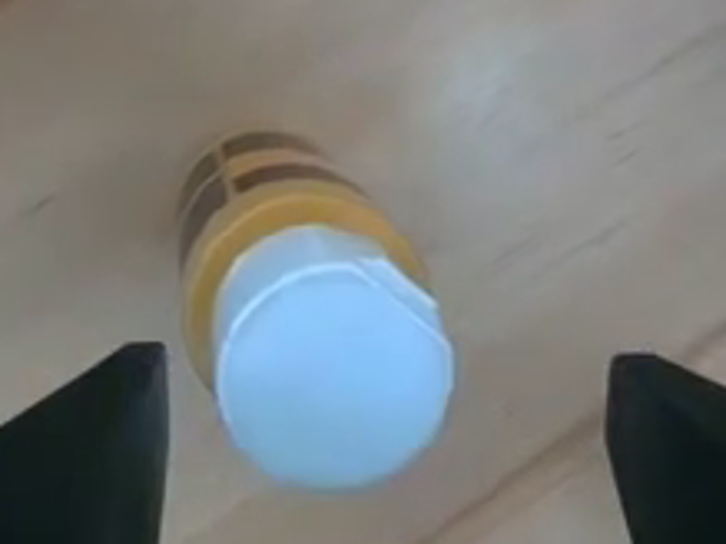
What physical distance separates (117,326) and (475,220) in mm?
77

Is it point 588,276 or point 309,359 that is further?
point 588,276

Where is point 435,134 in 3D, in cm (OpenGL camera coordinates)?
(1.5, 2.8, -22.0)

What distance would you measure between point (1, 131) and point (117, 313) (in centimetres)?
4.3

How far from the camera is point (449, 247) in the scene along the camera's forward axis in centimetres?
22.6

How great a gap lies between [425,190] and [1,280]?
8.8cm

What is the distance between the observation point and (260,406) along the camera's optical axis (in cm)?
12.1

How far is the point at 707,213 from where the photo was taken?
23.5 centimetres

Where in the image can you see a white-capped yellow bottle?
[309, 320]

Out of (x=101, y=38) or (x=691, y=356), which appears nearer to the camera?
(x=101, y=38)

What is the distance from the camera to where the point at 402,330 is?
0.122 metres

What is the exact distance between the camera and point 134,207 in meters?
0.213

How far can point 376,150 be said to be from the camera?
219 mm

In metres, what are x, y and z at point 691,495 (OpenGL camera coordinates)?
(0.027, -0.018, -0.092)

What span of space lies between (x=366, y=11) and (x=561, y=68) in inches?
1.67

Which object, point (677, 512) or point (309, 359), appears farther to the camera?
point (309, 359)

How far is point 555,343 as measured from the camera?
236 millimetres

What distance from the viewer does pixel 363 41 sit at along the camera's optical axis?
0.213 metres
